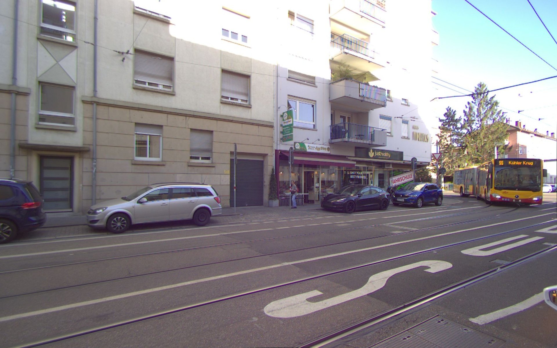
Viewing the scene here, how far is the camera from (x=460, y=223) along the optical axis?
32.8 ft

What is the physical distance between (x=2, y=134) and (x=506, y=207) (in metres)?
23.5

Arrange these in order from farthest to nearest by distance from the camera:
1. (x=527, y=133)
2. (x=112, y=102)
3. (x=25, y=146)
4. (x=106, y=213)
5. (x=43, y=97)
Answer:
(x=527, y=133)
(x=43, y=97)
(x=112, y=102)
(x=25, y=146)
(x=106, y=213)

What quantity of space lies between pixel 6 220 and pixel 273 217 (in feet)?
27.2

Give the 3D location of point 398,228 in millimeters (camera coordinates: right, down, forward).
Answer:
(3624, 1541, 8767)

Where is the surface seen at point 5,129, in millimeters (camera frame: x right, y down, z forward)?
(-10021, -1622, 10408)

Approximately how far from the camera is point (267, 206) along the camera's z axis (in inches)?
610

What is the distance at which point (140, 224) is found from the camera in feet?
32.6

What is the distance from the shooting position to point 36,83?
432 inches

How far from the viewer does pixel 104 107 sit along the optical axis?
12134mm

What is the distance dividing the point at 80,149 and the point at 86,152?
0.24 m

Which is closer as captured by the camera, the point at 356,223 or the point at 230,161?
the point at 356,223

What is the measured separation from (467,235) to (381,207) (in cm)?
886

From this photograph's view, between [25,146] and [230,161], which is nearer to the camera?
[25,146]

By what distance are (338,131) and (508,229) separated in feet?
36.9

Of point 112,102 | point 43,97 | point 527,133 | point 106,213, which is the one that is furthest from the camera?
point 527,133

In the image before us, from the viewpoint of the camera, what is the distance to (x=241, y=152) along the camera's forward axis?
1617cm

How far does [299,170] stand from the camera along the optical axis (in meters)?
21.0

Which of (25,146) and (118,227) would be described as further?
(25,146)

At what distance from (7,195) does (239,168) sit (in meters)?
9.89

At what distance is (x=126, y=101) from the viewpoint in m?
12.5

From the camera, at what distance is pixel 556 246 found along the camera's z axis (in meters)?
6.51

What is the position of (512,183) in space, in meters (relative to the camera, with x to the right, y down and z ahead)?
(14.49, 0.43, 17.88)
